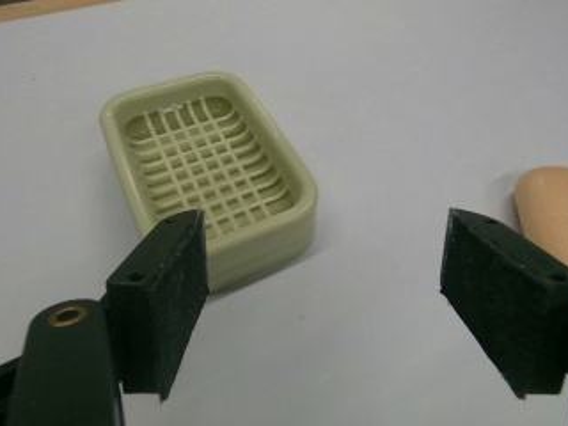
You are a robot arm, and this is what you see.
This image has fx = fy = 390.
> Hey, which is nearer the camera, the spot at (197, 121) or the spot at (61, 295)? Tell me briefly.
Going with the spot at (61, 295).
> Note to self: check how much farther the spot at (453, 137) is from the camera than the spot at (149, 247). No need to be exact. Tell me briefly.
18 centimeters behind.
> Quick check: how far is the spot at (197, 121) from the spot at (304, 315)? No need to be exact. Tell me briefly.
Around 13 centimeters.
> Judging from the image, how far is the spot at (73, 126) from the spot at (149, 247)? No need to be exact. Tell me briefly.
Best guess: 20 centimeters.
> hey which is further back, the spot at (444, 134) or the spot at (304, 315)
Tell me briefly.
Farther: the spot at (444, 134)
